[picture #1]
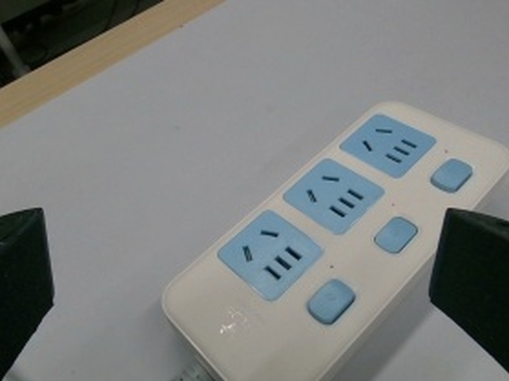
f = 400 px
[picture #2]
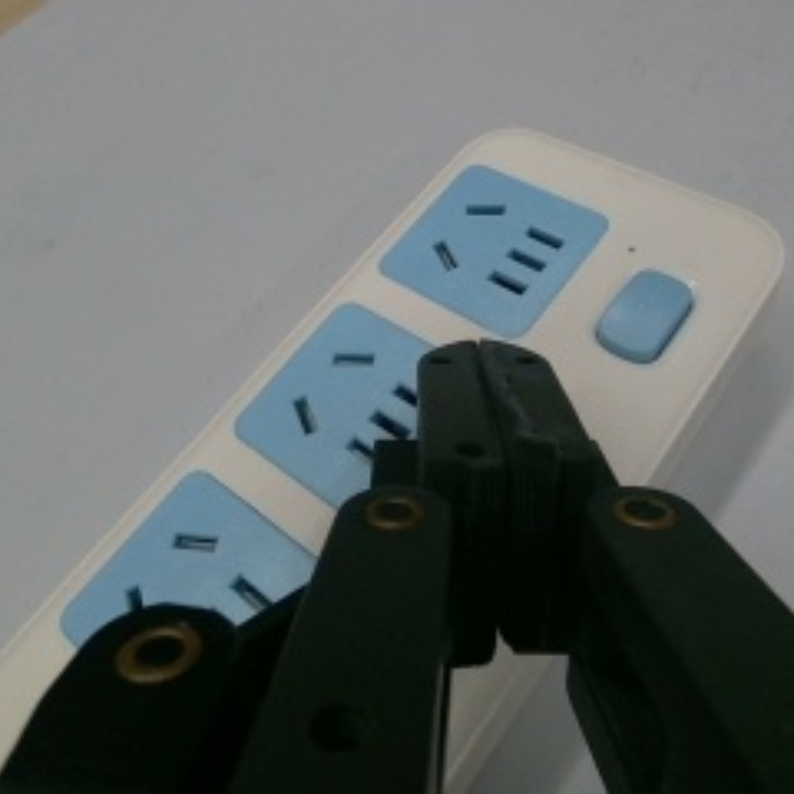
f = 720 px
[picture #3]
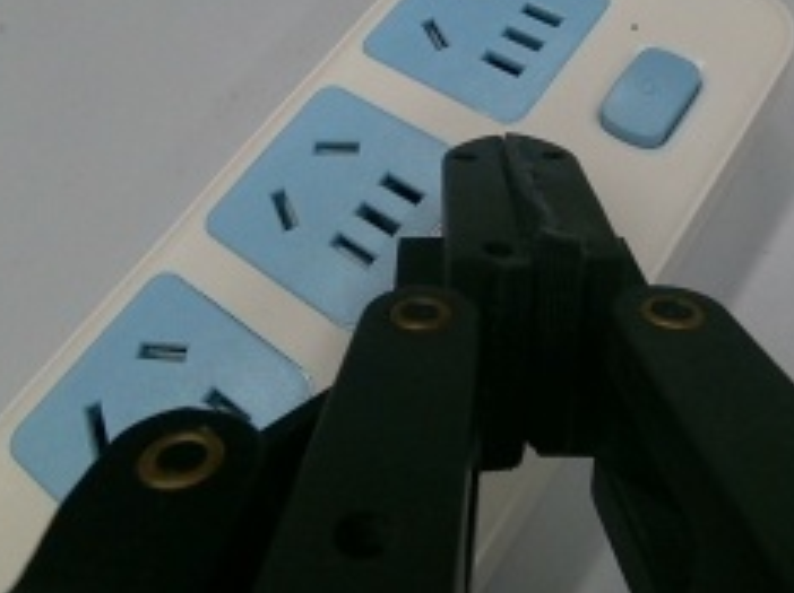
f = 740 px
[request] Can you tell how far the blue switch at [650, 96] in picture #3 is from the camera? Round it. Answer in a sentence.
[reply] It's roughly 5 inches from the lens.
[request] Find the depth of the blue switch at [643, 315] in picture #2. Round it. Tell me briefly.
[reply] Maybe 5 inches.
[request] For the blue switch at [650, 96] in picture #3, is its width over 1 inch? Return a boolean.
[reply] false
